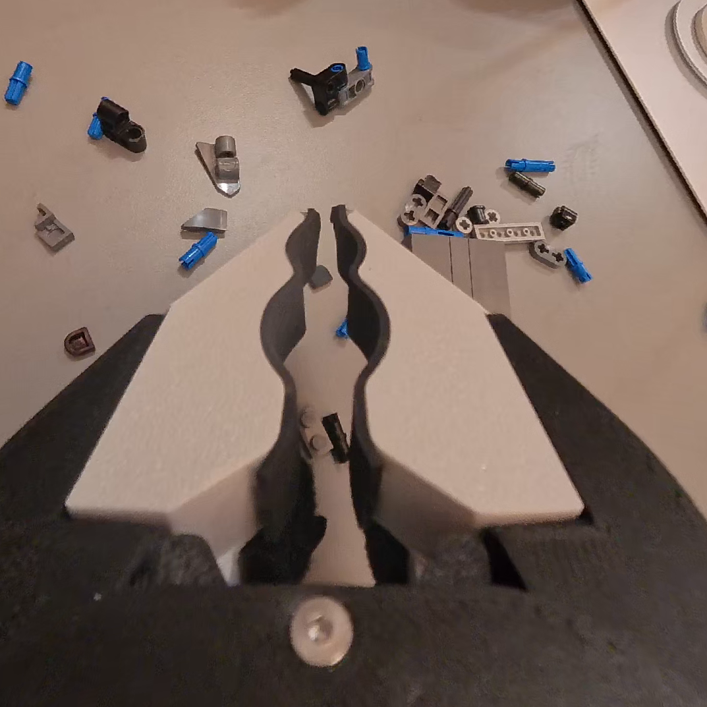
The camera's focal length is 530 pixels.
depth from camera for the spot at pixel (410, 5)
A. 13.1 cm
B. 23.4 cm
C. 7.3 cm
B

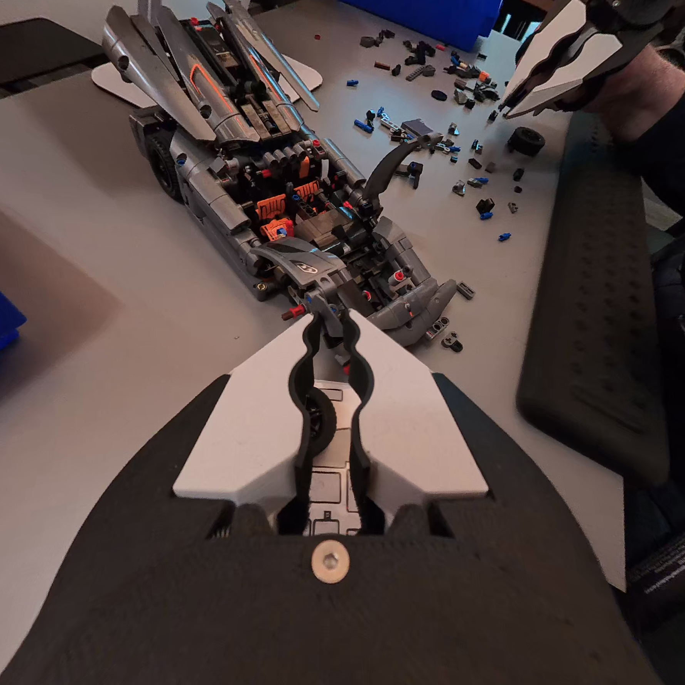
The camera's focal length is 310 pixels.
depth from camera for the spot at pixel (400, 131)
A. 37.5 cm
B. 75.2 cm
A

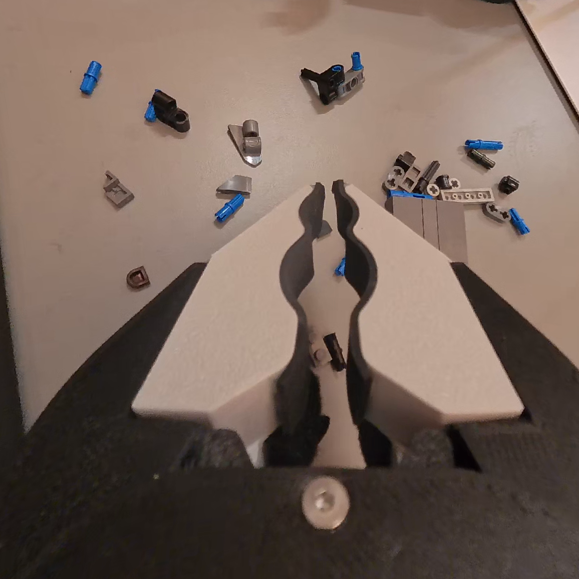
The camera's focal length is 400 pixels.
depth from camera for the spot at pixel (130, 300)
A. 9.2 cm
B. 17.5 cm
B

